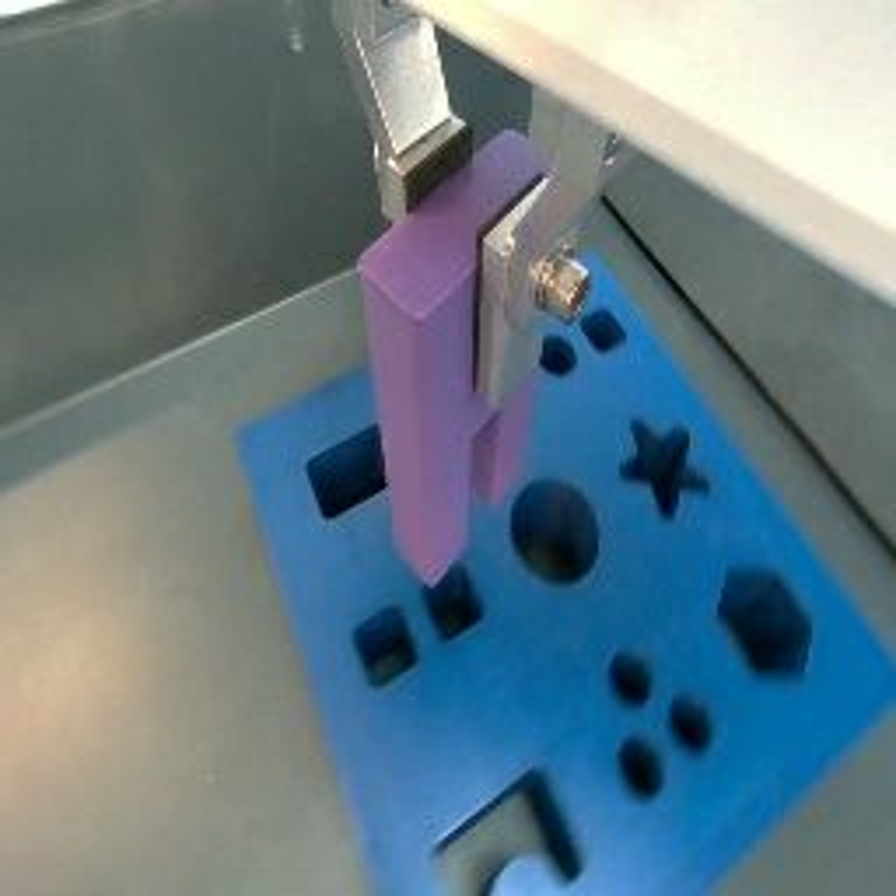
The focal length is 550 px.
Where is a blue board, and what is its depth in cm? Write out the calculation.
Pixel: (638, 649)
Edges: (323, 725), (785, 515)
Span in pixels = sqrt((785 - 323)^2 + (725 - 515)^2) = 507 px
Actual span ≈ 22.8 cm
Distance from the camera = focal length * actual span / span in pixels = 550 * 22.8 / 507 = 24.7 cm
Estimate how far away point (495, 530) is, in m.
0.257
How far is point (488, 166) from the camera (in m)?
0.136
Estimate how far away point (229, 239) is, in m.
0.347
